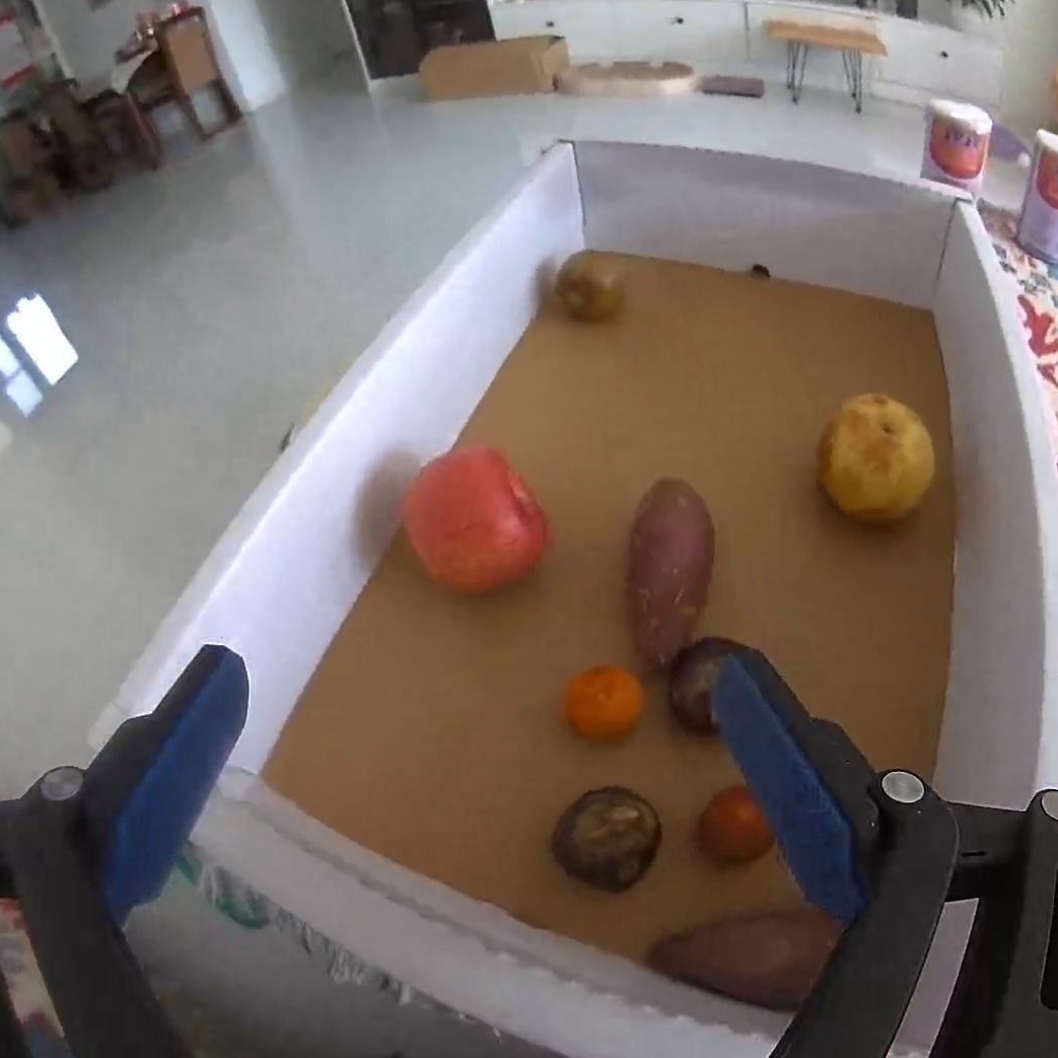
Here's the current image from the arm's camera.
grip width for the round bumpy red apple located at [476, 525]:
5.6 cm
the white cardboard box depth estimate:
25.8 cm
direct distance the white cardboard box located at [290, 567]–the round bumpy red apple located at [476, 525]:
8.1 cm
